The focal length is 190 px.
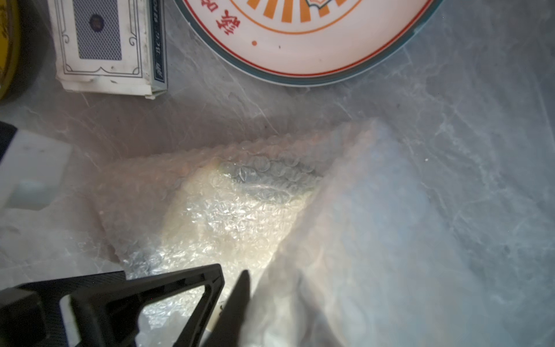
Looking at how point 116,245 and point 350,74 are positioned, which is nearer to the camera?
point 350,74

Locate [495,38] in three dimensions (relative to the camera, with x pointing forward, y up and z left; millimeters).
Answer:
(128, 81, -148)

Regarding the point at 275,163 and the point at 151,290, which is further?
the point at 275,163

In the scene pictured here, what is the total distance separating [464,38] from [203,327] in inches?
9.30

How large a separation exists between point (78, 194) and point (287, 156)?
0.18 m

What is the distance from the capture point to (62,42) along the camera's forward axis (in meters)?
0.13

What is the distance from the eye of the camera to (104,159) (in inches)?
6.35

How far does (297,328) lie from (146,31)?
0.24m

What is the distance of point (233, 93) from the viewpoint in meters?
0.14

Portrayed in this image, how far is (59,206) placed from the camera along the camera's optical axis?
172 mm

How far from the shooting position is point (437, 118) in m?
0.14

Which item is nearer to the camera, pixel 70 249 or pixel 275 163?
pixel 275 163

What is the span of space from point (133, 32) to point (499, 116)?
0.835 feet

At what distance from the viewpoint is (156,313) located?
0.19 m

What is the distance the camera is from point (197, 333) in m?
0.11

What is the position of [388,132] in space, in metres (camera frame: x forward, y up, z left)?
(0.142, 0.026, -0.085)

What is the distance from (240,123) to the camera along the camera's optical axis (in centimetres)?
14.9
